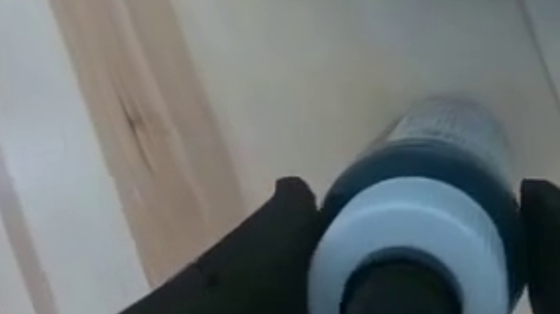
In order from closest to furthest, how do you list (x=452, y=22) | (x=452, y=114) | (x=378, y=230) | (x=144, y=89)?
(x=378, y=230), (x=452, y=114), (x=452, y=22), (x=144, y=89)

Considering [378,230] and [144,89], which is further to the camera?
[144,89]

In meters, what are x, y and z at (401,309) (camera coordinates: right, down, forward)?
(0.014, 0.018, 0.075)

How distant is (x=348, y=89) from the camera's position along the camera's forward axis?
0.179m

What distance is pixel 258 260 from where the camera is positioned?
78mm

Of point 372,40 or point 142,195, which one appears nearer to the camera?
point 372,40

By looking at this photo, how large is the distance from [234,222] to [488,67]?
0.289 ft

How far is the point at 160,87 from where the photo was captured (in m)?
0.198

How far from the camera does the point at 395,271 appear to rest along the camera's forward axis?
0.081m

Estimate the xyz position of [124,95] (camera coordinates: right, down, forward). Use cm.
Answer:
(-4.7, -1.9, 20.2)

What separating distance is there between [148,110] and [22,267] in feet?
0.235

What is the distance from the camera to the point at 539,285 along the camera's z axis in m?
0.092

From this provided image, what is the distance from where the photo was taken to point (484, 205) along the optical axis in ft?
0.292

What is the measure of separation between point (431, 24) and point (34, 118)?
0.425 feet

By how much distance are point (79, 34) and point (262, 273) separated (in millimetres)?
152

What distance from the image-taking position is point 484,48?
0.164 m

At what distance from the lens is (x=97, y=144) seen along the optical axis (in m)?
0.208

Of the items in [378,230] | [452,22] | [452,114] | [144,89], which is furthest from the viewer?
[144,89]

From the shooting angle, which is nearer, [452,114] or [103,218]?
[452,114]

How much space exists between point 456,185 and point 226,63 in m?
0.112

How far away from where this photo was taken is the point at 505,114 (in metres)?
0.166

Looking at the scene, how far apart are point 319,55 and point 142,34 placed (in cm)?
5.6

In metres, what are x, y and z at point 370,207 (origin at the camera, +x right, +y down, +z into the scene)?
(0.012, 0.006, 0.084)
